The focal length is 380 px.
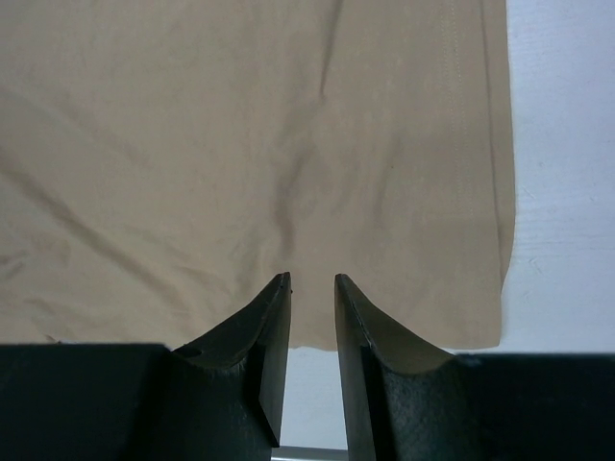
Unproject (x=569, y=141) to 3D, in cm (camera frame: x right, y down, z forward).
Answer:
(15.3, -5.7, 22.5)

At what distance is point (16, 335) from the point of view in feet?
1.207

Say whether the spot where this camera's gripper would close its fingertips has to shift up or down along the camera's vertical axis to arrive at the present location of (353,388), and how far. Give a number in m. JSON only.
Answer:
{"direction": "down", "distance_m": 0.020}

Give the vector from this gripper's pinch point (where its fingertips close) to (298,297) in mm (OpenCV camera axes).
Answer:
(-12, 29, 144)

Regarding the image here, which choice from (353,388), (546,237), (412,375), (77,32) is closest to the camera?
(412,375)

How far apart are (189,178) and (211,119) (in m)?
0.047

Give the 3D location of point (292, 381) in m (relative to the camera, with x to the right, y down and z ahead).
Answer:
(-0.019, 0.123, 0.320)

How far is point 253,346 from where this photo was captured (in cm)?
7.9

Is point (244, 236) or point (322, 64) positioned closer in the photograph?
point (322, 64)

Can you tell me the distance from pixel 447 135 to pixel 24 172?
33.2 centimetres

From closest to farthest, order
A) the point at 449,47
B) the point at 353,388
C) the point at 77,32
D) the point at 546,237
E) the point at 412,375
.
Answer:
the point at 412,375 < the point at 353,388 < the point at 449,47 < the point at 546,237 < the point at 77,32

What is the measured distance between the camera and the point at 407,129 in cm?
24.0

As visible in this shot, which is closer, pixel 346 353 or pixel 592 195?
pixel 346 353

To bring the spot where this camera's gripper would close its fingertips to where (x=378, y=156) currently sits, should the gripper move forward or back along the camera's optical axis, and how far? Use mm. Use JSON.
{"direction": "forward", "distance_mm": 100}

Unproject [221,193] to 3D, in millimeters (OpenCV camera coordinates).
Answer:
(-69, -32, 279)

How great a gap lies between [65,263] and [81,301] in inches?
1.44

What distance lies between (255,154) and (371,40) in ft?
0.343

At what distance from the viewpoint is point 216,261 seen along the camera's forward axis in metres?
0.297

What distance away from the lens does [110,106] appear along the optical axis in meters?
0.276

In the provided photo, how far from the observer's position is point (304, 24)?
0.234 m

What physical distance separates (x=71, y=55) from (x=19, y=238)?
0.169 m

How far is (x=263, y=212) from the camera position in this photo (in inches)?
10.91

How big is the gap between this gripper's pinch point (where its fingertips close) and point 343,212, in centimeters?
12.3

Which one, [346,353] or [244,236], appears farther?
[244,236]

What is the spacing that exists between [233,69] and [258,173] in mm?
70

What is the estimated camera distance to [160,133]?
0.275 meters

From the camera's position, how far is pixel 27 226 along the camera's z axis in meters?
0.325
